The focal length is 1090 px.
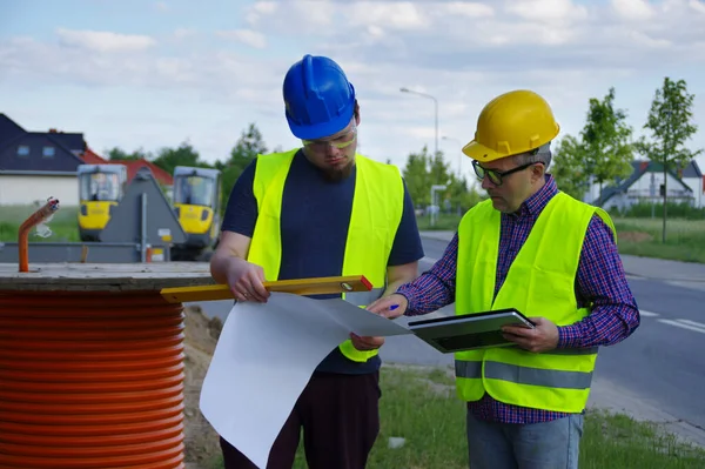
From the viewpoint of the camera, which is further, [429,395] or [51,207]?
[429,395]

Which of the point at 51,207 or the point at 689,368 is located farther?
the point at 689,368

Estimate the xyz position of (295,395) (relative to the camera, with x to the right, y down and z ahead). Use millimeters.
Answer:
(-184, 520, 3535)

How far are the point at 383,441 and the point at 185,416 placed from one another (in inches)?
54.5

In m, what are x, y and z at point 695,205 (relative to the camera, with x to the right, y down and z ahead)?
(14.81, -1.27, 47.34)

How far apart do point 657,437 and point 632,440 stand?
0.76 ft

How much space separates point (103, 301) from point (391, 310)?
1439mm

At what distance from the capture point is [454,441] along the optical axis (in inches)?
268

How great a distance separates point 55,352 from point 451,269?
67.3 inches

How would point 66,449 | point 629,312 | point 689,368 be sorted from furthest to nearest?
point 689,368, point 66,449, point 629,312

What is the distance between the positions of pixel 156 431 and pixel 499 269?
185 centimetres

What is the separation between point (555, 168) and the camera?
4219cm

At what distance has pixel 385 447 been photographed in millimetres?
6746

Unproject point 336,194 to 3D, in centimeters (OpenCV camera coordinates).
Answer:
(-5, -14, 379)

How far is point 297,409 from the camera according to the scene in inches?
148

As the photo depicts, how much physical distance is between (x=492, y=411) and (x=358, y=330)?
0.50 m

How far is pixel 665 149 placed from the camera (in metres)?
33.6

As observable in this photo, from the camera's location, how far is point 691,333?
46.5ft

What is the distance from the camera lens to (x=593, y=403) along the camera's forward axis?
30.3 ft

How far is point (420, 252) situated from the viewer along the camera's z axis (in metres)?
3.92

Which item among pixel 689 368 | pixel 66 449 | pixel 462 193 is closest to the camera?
pixel 66 449

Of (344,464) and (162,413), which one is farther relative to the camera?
(162,413)

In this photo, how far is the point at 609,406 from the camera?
363 inches
